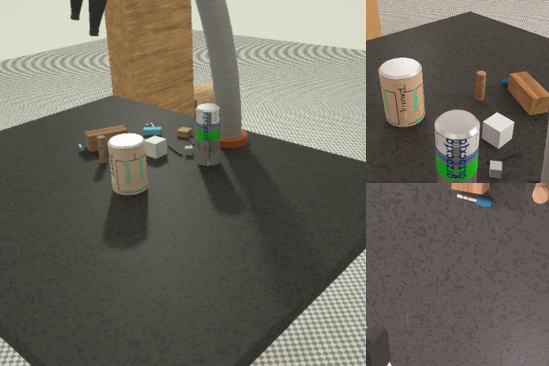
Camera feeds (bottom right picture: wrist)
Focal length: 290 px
What distance is the point at (420, 342) from the camera at? Tell me briefly. The point at (420, 342) is at a depth of 0.592m.
Give the depth of the cylinder at (542, 190) relative to the camera. Answer in a sentence. Seen from the camera, the cylinder at (542, 190) lies at a depth of 0.322m.
Seen from the camera, which is farther off, the point at (398, 201) or the point at (526, 198)? Answer in a sentence. Out of the point at (398, 201) and the point at (526, 198), the one further from the camera is the point at (398, 201).
From the camera, how far is the plug at (477, 200)? Answer in a sentence. From where the picture was taken, the plug at (477, 200) is about 0.405m away.
How far from the camera would you say the point at (462, 205) is? Answer in a sentence. The estimated depth of the point at (462, 205) from the camera is 0.429m.
Where along the depth axis is the point at (399, 238), counting from the camera? Answer in a sentence. The estimated depth of the point at (399, 238) from the camera is 0.490m.
The point at (462, 205) from the cylinder at (542, 190), distance? Answer in a sentence. The 3D distance between the point at (462, 205) and the cylinder at (542, 190) comes to 0.137m.
